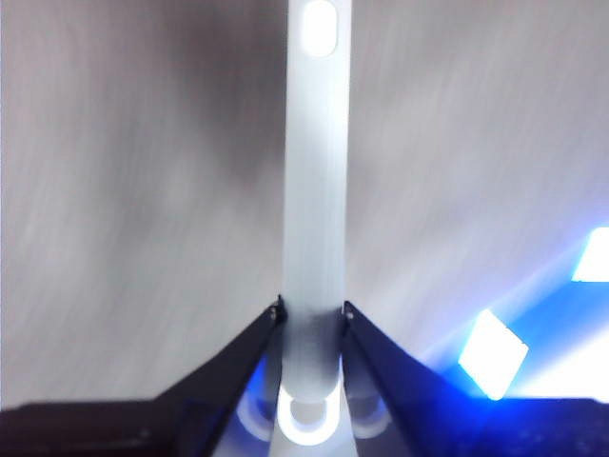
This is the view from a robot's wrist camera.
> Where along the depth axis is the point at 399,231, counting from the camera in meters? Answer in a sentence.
The z-distance from the camera to the point at 399,231 is 0.232 m.
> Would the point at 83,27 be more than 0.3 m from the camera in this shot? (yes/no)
no
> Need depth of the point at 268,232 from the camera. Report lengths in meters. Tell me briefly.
The point at 268,232 is at a depth of 0.235 m.
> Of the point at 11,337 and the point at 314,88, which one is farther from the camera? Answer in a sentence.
Of the point at 314,88 and the point at 11,337, the more distant from the viewpoint is the point at 11,337.
